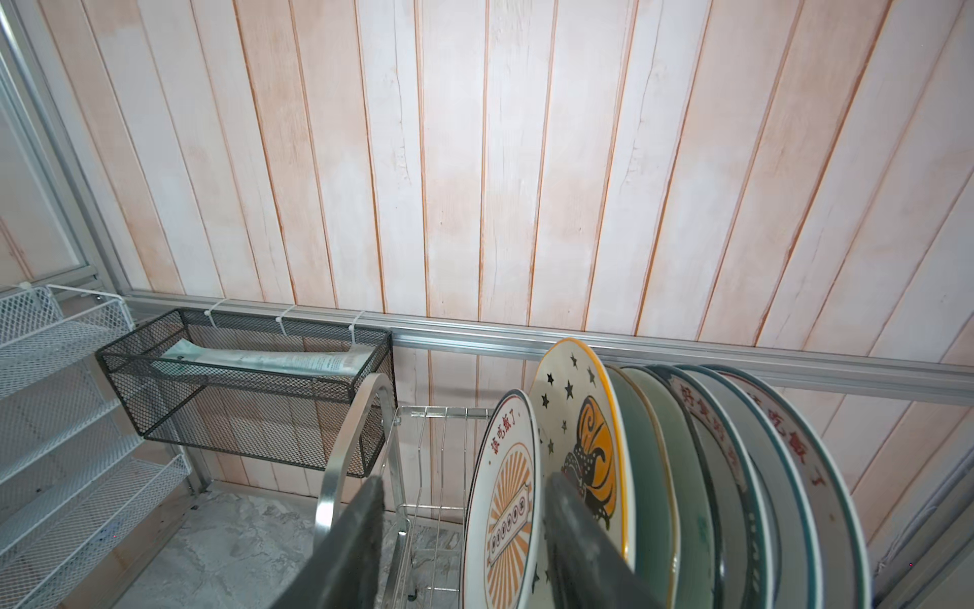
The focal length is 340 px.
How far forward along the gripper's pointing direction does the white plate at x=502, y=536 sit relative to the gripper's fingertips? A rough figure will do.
98 millimetres
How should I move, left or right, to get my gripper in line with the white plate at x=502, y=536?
right
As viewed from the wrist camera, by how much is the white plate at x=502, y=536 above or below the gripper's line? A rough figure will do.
down by 189 millimetres
